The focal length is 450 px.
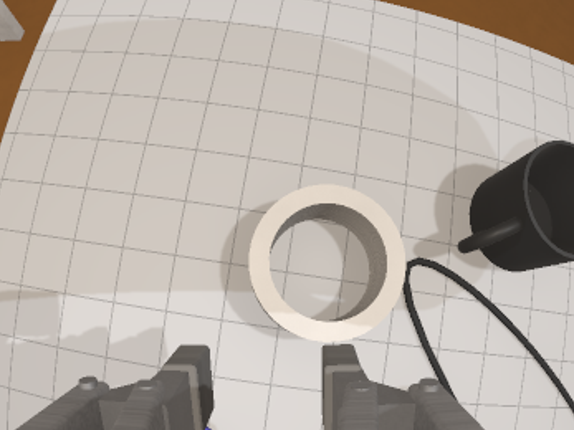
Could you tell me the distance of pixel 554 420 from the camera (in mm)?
309

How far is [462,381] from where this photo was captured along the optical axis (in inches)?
12.33

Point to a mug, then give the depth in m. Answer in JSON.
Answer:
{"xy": [556, 204], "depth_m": 0.335}

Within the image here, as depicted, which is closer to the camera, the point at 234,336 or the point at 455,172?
the point at 234,336

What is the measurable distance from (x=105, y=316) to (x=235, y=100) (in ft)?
0.642

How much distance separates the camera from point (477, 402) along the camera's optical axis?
31.0 centimetres

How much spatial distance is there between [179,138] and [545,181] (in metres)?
0.301

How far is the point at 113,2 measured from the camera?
0.372 m

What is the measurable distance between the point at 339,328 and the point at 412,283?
88 millimetres

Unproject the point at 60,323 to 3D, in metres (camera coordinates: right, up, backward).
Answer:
(-0.174, -0.077, -0.305)

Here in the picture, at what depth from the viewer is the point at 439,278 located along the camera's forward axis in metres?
0.331

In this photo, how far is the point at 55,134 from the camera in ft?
1.111

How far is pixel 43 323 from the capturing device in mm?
304

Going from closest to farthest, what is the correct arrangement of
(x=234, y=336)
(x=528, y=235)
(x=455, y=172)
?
(x=528, y=235) → (x=234, y=336) → (x=455, y=172)

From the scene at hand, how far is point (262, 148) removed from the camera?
0.345 meters

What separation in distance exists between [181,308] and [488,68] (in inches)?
13.53

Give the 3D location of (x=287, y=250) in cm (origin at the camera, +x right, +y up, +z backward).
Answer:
(0.0, -2.6, -32.8)
